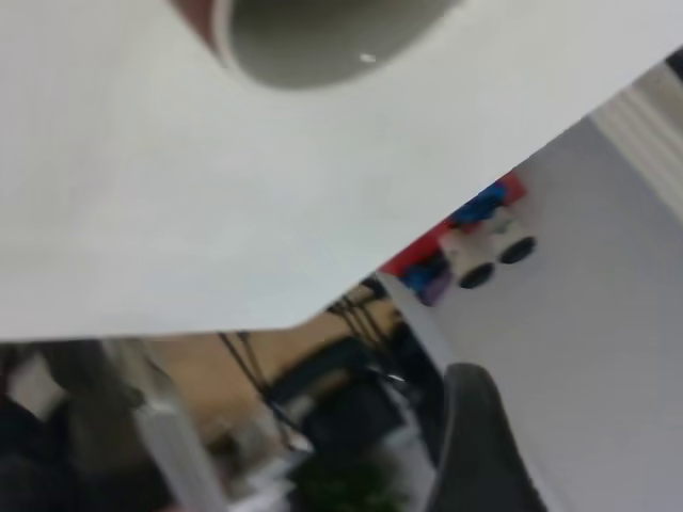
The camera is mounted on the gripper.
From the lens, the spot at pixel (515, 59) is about 18 inches away.
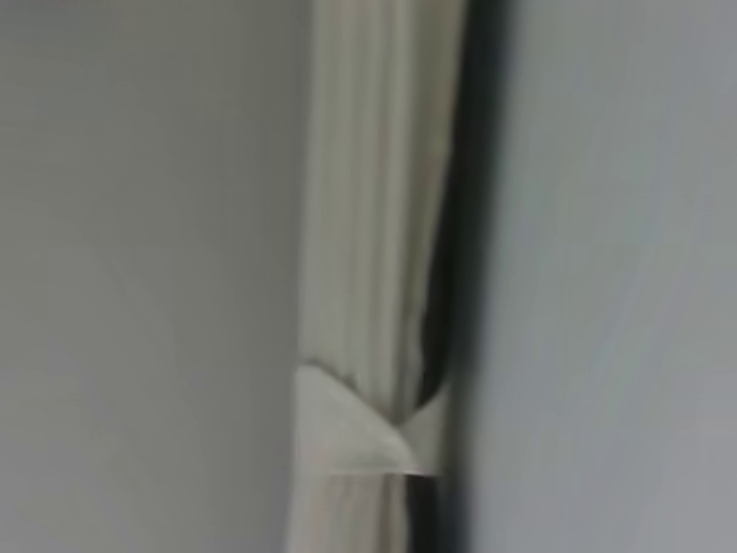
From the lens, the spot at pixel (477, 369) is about 45 inches away.
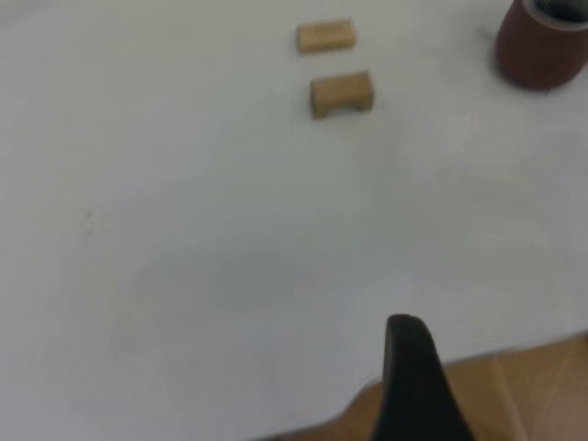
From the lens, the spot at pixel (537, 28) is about 21 inches away.
